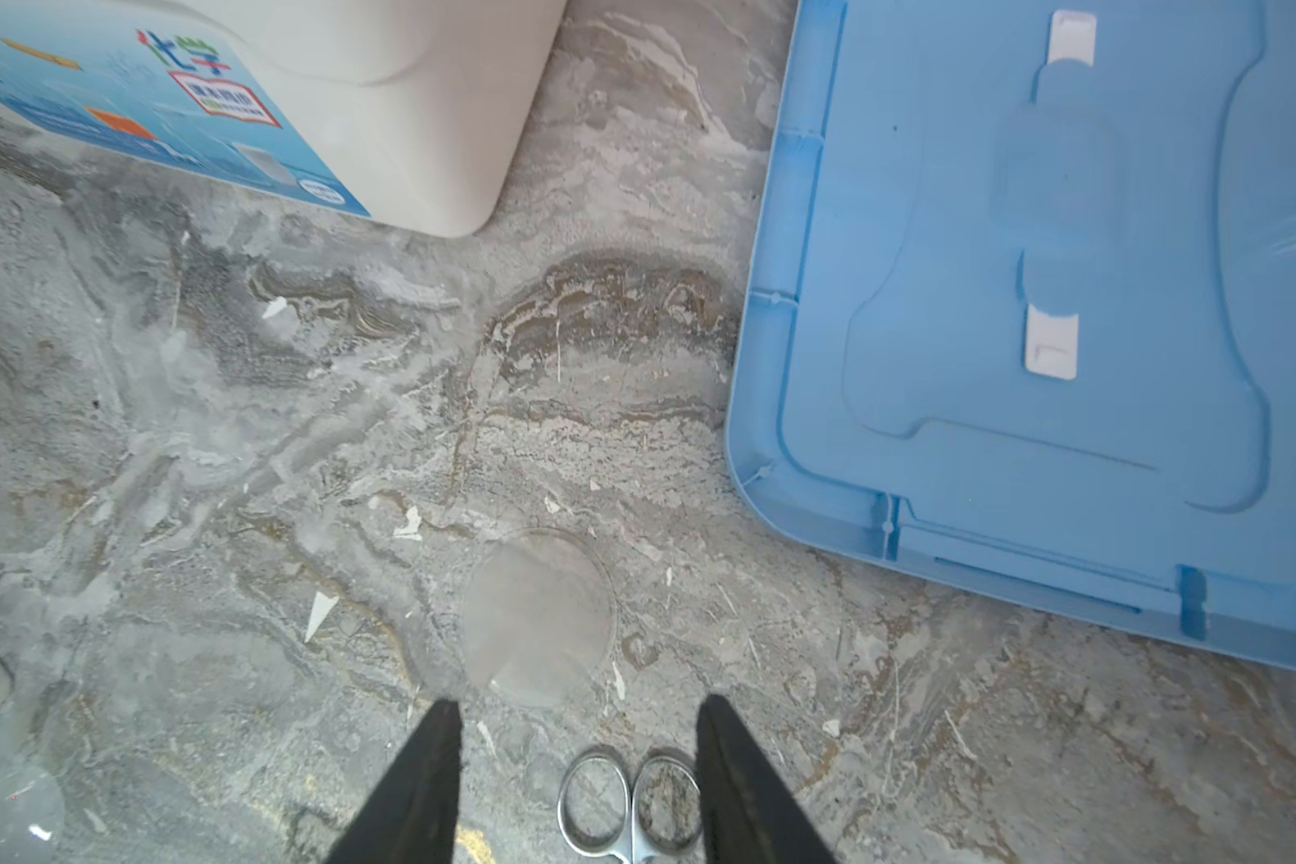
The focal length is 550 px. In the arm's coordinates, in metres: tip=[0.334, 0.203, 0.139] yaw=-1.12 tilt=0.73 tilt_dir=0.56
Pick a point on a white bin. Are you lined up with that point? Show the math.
White bin: at (312, 66)
Going straight down, the gripper lands at: (603, 637)
Offset right in the image ≈ -0.072 m
Offset up in the image ≈ 0.149 m
Image right, in the arm's axes = (cos(yaw), sin(yaw)) = (cos(-1.12), sin(-1.12)) = (0.436, -0.900)
Image up, in the arm's axes = (-sin(yaw), cos(yaw)) = (0.900, 0.436)
Move = offset right × image right + offset up × image up = -0.072 × (0.436, -0.900) + 0.149 × (0.900, 0.436) = (0.103, 0.130) m
Goal = tip + move = (0.334, 0.203) + (0.103, 0.130) = (0.437, 0.333) m
Distance to move = √(0.103² + 0.130²) = 0.166 m
Lined up (within 0.02 m)? 0.166 ≥ 0.02, so no
